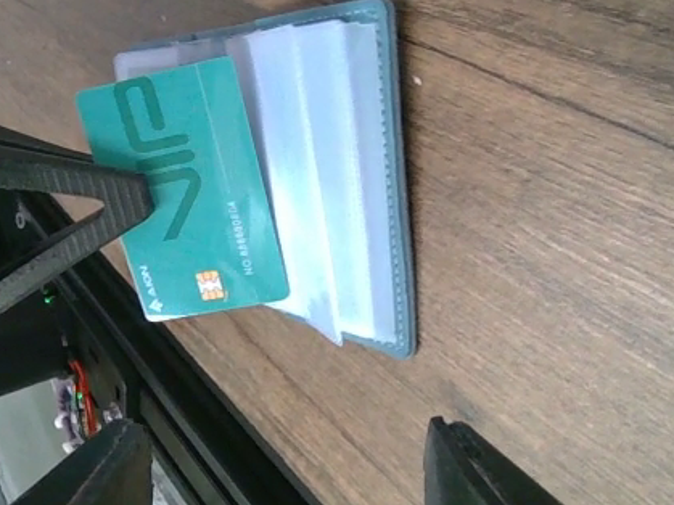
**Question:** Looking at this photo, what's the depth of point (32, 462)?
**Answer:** 64.8 cm

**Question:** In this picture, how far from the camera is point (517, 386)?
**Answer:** 17.0 cm

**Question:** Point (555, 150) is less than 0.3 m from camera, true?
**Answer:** yes

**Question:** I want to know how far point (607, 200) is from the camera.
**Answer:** 14.0 cm

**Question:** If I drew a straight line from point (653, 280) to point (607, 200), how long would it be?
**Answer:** 1.9 cm

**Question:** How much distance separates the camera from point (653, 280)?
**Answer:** 13.8 cm

